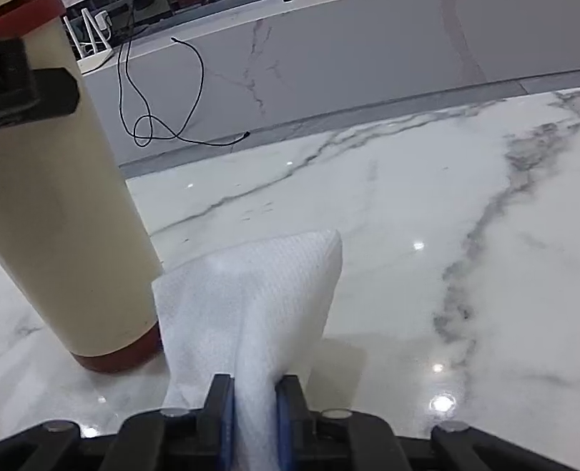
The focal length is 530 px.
**Question:** Calculate the distance from the surface at (81, 314) to the surface at (373, 17).
**Answer:** about 1.157 m

**Question:** is the surface at (141, 150) nearer to camera compared to the surface at (43, 44)
Reply YES or NO.
**Answer:** NO

**Question:** Of the surface at (81, 314) and the surface at (373, 17), which lies nearer to the camera?
**Answer:** the surface at (81, 314)

**Question:** Would you say the surface at (192, 332) or the surface at (81, 23) is farther from the camera?
**Answer:** the surface at (81, 23)

